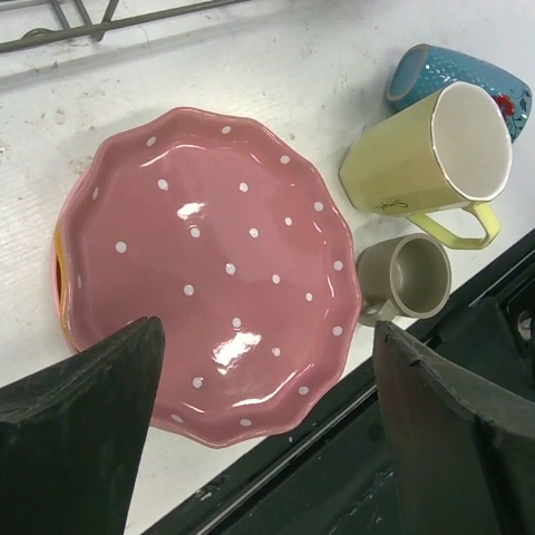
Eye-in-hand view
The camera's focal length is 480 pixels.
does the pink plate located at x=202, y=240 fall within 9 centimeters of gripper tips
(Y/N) N.
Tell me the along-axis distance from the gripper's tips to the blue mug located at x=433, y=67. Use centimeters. 29.4 centimeters or so.
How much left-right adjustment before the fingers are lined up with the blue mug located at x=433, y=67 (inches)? About 4.8 inches right.
